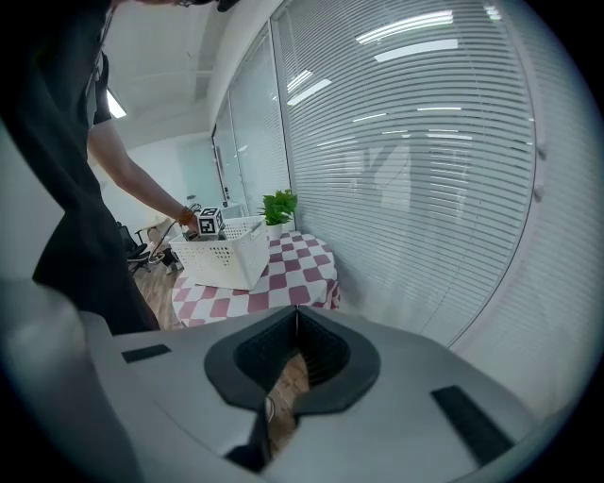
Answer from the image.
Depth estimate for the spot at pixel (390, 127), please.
Roughly 363 mm.

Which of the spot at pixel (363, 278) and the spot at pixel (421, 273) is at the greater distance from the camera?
The spot at pixel (363, 278).

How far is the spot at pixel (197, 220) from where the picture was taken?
Roughly 407 mm.

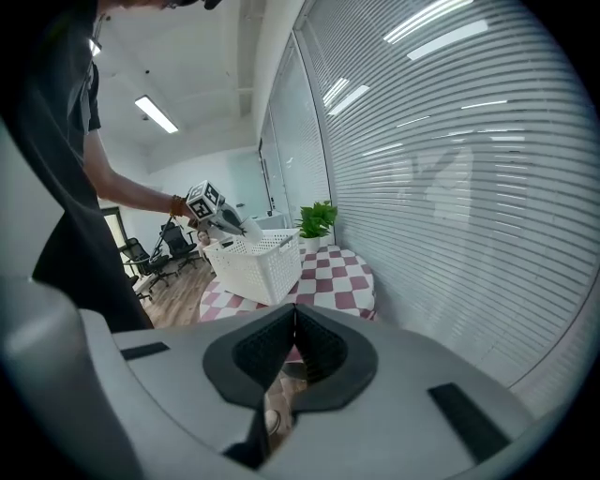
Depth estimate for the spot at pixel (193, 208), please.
Roughly 329 mm.

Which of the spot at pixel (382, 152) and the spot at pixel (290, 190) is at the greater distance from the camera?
The spot at pixel (290, 190).

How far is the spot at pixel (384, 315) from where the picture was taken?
Roughly 610 mm.

